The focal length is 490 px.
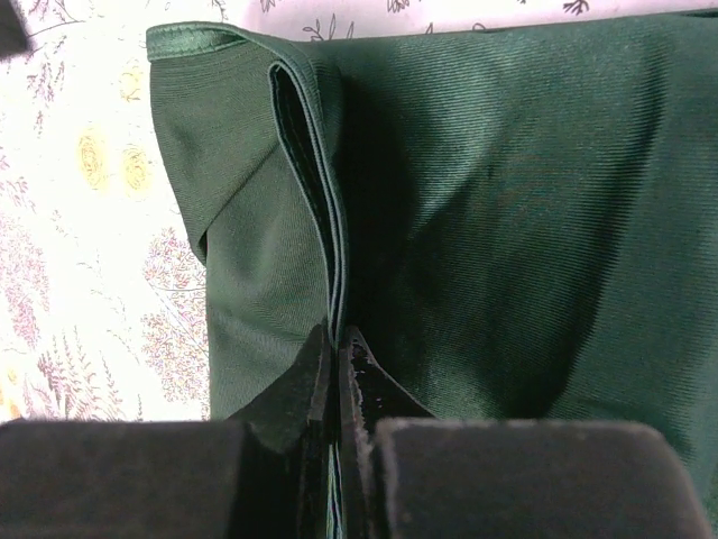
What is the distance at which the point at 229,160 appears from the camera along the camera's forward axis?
15.3 centimetres

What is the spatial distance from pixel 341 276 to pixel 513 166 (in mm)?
49

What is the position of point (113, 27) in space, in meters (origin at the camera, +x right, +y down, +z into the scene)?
(-0.108, -0.106, 0.208)

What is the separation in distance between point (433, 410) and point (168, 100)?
0.126 metres

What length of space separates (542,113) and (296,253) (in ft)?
0.249

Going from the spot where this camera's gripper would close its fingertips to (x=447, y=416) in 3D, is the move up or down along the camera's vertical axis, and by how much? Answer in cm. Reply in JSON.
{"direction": "down", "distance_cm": 2.0}

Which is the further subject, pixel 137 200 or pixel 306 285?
pixel 137 200

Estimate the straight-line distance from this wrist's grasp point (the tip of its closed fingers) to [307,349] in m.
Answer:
0.033

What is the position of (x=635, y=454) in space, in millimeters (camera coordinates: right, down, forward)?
(18, 12, 32)

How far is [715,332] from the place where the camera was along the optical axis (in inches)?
3.71

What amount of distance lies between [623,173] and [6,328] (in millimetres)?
435

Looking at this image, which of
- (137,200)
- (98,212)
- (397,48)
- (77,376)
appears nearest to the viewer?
(397,48)

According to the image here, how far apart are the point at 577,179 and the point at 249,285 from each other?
0.340 ft

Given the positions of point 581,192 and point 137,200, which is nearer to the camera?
point 581,192

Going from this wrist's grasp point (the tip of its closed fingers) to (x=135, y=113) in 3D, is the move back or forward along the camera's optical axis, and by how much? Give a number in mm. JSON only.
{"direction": "forward", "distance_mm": 62}

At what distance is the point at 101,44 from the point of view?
0.216m

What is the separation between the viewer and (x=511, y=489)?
3.1 cm

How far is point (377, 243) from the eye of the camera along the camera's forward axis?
5.39 inches

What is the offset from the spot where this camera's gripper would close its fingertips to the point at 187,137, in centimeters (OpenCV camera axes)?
(-4.9, -6.3, 0.7)

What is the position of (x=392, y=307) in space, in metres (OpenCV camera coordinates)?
(0.009, 0.011, 0.138)

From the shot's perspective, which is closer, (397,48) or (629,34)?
(629,34)

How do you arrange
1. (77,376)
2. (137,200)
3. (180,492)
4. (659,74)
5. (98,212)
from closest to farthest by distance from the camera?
(180,492), (659,74), (137,200), (98,212), (77,376)

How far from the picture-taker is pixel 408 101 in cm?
12.3

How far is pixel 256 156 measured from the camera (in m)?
0.148

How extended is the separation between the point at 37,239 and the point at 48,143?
0.069 meters

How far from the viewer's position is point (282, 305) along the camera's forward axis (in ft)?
0.506

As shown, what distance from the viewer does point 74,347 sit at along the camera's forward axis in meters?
0.296
